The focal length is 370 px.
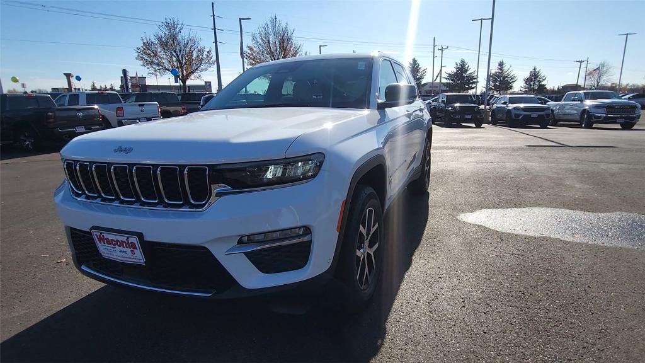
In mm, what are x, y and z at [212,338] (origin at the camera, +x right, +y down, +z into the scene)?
(-694, 993, 2336)

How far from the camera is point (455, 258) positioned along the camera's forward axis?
3.43 metres

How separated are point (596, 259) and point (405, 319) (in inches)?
84.7

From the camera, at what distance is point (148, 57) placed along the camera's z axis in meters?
31.9

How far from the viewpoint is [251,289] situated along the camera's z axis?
192 cm

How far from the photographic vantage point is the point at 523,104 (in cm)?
1855

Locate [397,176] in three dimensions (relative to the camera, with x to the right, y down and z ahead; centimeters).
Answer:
(71, -4, 350)

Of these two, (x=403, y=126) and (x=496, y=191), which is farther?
(x=496, y=191)

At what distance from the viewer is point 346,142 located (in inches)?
92.4

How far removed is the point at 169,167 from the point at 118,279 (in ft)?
2.59

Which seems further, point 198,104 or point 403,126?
point 198,104

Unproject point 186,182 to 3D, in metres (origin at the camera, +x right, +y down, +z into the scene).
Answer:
(-0.71, 0.00, 1.92)

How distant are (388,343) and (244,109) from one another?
213 centimetres

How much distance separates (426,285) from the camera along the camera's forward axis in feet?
9.70

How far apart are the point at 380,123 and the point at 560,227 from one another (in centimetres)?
272

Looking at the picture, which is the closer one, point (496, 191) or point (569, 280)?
point (569, 280)

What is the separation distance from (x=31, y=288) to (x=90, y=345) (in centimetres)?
123

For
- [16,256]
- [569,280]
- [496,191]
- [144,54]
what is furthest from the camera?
[144,54]

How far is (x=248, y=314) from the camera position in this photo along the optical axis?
102 inches

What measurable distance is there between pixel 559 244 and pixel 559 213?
3.93 ft

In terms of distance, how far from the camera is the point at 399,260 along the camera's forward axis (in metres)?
3.43

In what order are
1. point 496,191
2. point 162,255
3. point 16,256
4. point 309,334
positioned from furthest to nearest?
point 496,191
point 16,256
point 309,334
point 162,255

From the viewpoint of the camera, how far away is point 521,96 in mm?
20344
